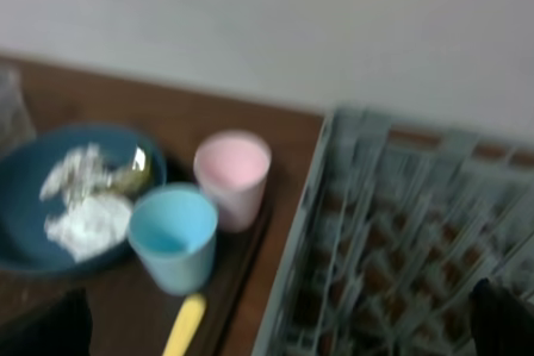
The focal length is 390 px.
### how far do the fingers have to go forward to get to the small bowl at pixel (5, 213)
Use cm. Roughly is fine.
29 centimetres

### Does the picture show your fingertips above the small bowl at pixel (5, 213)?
no

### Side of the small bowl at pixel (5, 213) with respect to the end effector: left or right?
left

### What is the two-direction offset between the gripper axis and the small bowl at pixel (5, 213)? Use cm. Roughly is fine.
left 29 centimetres, then down 14 centimetres

